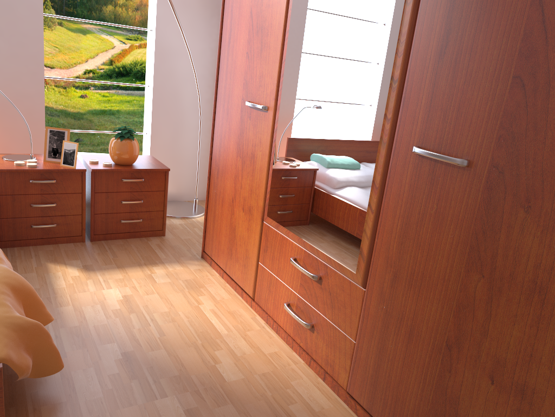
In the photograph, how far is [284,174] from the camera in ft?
6.29

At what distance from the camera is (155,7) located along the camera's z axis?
3218mm

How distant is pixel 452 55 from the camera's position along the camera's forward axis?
122 centimetres

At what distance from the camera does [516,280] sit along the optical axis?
110cm

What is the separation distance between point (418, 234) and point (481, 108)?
38 cm

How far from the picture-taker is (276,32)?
6.34 ft

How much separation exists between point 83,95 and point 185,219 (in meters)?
2.45

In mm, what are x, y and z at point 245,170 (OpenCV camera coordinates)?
(-149, -174, 2215)

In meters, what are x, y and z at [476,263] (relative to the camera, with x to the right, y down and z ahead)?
(0.49, 0.13, 1.18)

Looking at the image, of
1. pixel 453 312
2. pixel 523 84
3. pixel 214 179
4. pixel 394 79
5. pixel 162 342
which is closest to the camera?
pixel 523 84

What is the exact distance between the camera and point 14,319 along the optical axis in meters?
1.36

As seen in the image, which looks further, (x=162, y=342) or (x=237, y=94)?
(x=237, y=94)

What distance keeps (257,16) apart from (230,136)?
0.56m

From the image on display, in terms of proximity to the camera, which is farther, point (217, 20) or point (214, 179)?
point (217, 20)

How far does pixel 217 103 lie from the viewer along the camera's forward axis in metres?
2.45

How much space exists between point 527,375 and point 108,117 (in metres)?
4.81

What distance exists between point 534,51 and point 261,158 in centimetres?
122

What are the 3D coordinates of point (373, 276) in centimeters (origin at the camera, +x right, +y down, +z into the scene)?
(30, 21, 151)

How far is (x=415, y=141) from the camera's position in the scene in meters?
1.33

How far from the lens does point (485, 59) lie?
1136mm

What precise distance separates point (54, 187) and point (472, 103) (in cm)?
216

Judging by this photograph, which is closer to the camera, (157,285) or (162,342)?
(162,342)

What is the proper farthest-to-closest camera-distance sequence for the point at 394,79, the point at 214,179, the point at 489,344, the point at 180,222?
the point at 180,222 → the point at 214,179 → the point at 394,79 → the point at 489,344
